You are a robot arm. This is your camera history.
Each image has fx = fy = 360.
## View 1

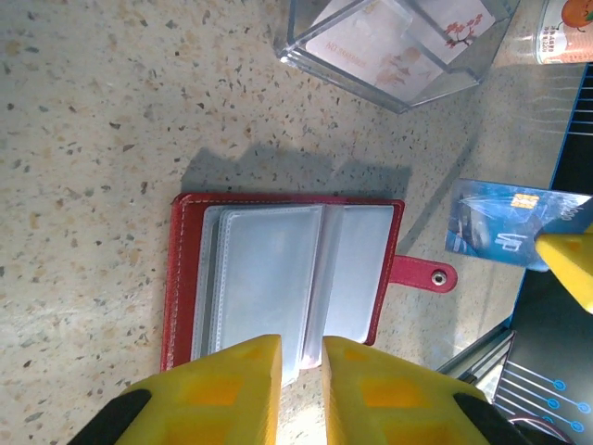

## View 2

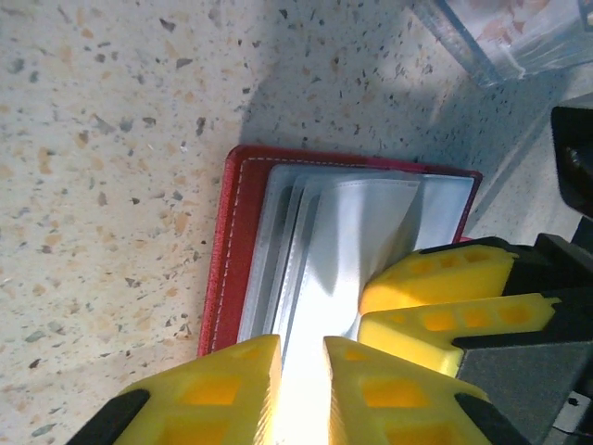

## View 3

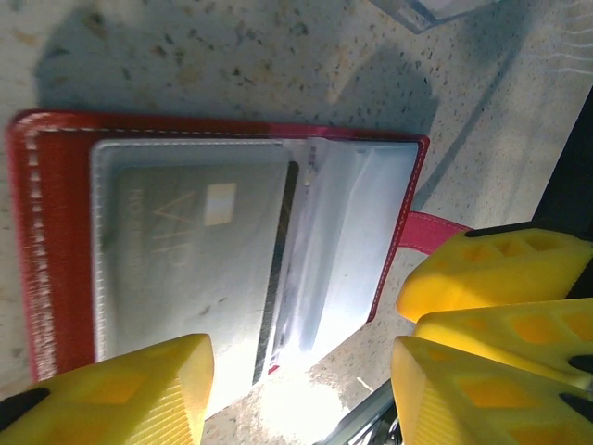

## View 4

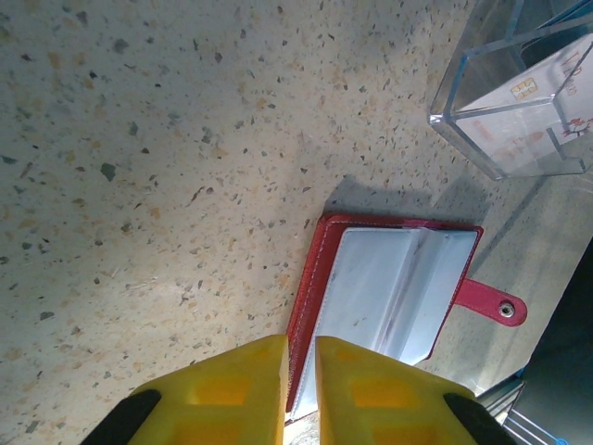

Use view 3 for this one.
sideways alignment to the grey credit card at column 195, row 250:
Left by 2.7 centimetres
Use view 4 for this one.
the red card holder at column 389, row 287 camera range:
18.0 centimetres
